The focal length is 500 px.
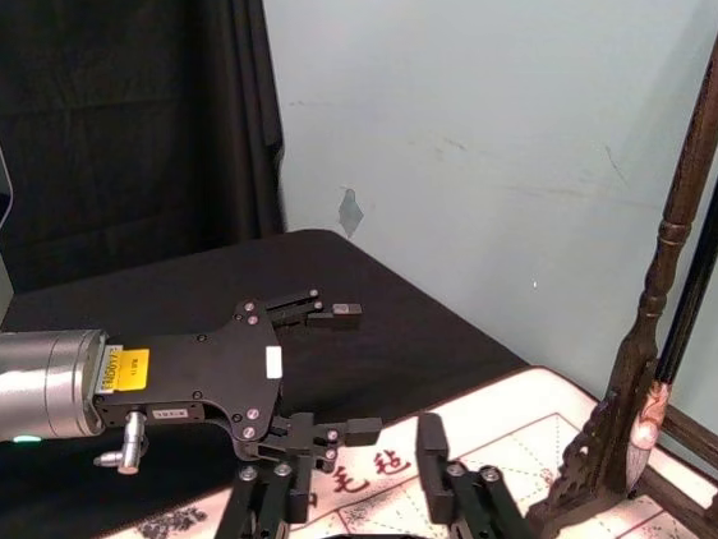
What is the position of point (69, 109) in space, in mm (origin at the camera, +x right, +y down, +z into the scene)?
(-424, -235, 720)

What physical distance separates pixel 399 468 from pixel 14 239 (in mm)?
679

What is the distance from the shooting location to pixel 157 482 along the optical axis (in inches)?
14.15

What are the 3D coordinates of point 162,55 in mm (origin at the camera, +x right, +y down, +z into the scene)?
(-308, -336, 777)

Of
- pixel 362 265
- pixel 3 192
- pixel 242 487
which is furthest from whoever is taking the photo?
pixel 362 265

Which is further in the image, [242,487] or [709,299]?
[709,299]

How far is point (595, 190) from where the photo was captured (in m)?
0.394

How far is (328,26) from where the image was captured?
2.174ft

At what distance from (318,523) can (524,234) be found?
299 millimetres

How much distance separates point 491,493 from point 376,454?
0.862 feet

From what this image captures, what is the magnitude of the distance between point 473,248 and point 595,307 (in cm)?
14.4

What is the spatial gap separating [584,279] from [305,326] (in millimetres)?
244

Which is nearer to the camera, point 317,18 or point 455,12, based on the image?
point 455,12

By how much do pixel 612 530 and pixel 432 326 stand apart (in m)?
0.255

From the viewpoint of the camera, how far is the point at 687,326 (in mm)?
234

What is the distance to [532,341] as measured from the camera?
0.481 meters

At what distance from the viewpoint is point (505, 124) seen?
0.456 m

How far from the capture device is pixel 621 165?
372 millimetres

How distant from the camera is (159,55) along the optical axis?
30.45 inches

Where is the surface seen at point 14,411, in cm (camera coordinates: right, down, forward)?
(-16.8, 7.0, 23.8)

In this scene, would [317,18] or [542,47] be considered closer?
[542,47]

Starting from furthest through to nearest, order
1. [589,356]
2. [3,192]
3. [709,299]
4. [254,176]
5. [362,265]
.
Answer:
1. [254,176]
2. [362,265]
3. [589,356]
4. [709,299]
5. [3,192]

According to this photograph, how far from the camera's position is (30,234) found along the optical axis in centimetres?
73.8
